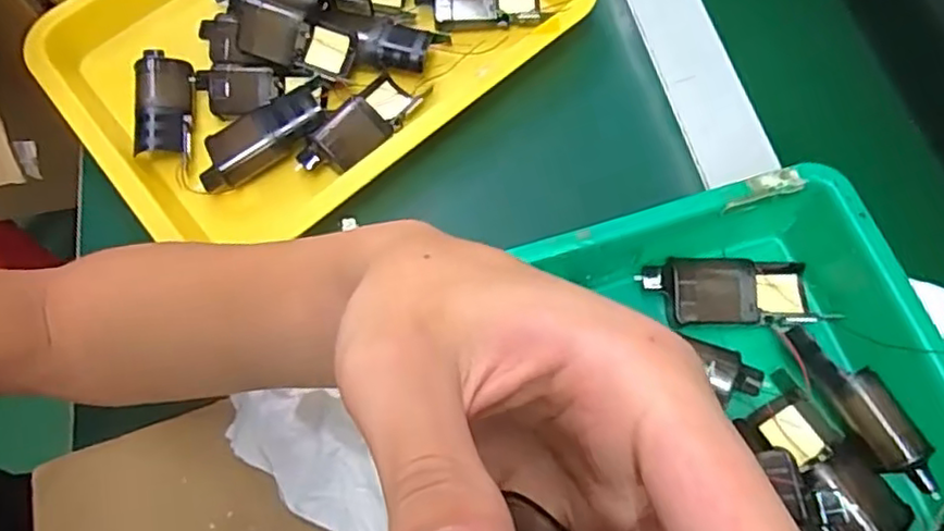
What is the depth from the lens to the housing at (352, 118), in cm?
43.7
